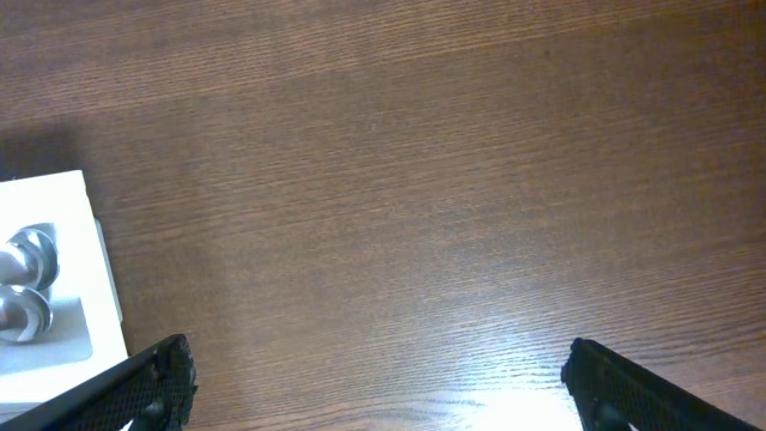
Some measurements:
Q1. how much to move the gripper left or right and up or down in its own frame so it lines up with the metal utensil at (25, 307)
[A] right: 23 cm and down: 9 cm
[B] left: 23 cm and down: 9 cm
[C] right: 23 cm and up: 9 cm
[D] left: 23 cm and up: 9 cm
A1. [B]

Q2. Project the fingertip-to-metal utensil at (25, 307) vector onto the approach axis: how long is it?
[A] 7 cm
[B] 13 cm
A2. [B]

